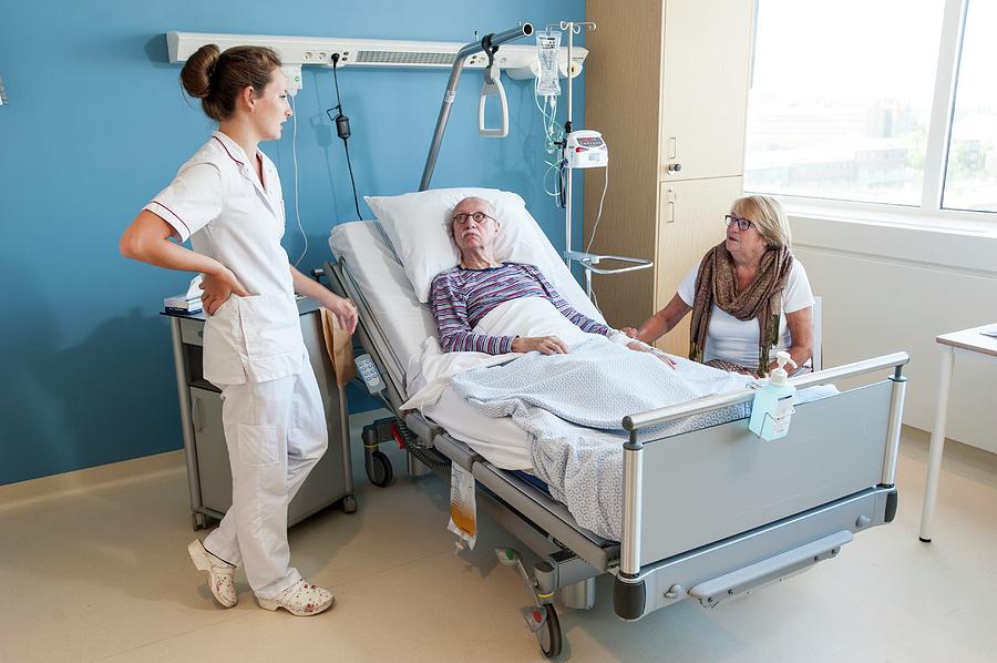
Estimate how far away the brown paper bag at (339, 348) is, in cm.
280.3
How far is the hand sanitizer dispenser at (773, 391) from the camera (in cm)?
182.7
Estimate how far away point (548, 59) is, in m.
3.215
